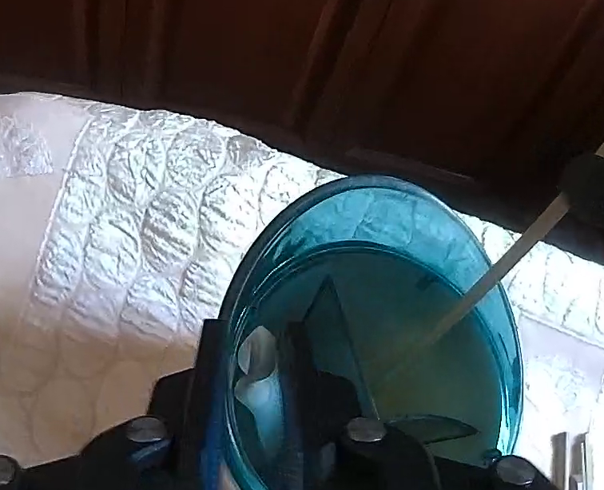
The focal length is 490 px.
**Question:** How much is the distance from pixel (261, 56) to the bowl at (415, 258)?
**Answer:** 66.6 cm.

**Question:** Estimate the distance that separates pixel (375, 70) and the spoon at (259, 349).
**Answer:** 74.0 cm.

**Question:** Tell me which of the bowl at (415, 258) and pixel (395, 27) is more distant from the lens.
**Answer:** Pixel (395, 27).

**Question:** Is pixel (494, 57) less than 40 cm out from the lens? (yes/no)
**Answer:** No.

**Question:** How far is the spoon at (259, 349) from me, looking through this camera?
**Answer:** 12.5 cm.

